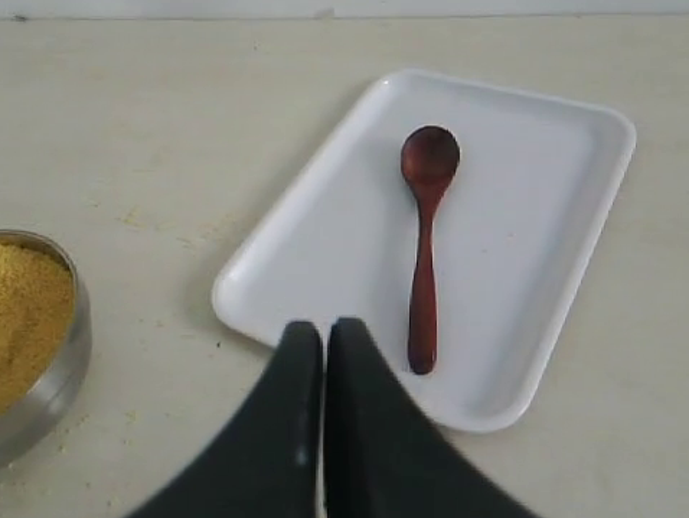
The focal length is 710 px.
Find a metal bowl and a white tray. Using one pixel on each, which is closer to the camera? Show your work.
Metal bowl: at (29, 420), depth ≈ 34.4 cm
White tray: at (525, 207), depth ≈ 45.3 cm
Depths: 34.4 < 45.3
Closer to the camera: metal bowl
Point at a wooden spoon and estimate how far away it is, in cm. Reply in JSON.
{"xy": [433, 149], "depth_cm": 48.0}
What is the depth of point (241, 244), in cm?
47.0
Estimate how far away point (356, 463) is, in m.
0.077
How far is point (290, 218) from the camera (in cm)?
47.5
